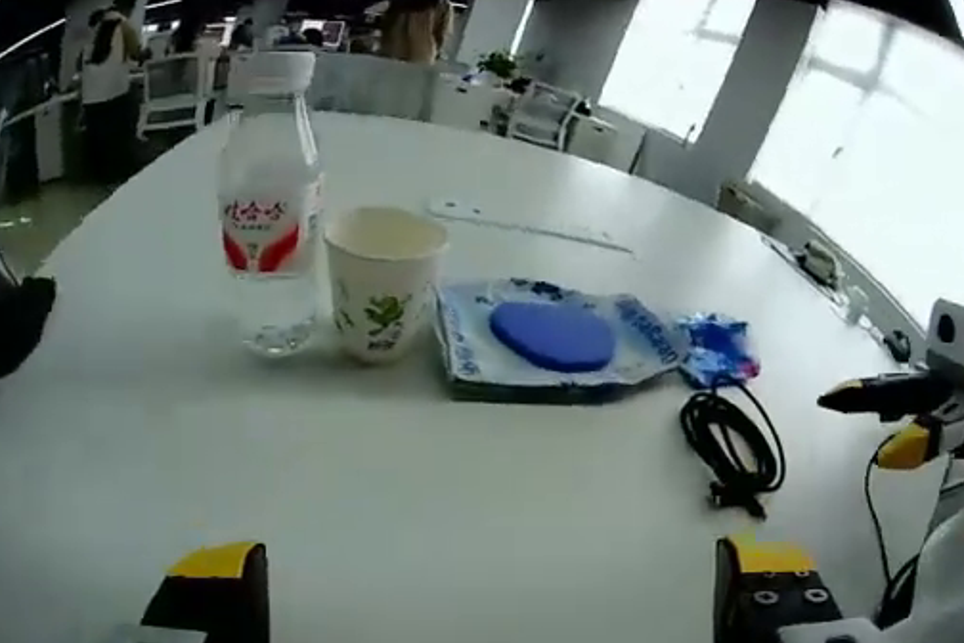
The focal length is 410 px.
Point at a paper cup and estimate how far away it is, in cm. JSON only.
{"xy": [381, 276], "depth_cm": 20.2}
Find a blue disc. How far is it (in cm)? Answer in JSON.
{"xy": [551, 333], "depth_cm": 30.9}
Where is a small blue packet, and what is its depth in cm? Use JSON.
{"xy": [714, 351], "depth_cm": 37.8}
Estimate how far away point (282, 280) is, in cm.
19.7
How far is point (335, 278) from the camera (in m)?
0.21
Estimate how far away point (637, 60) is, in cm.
307.5
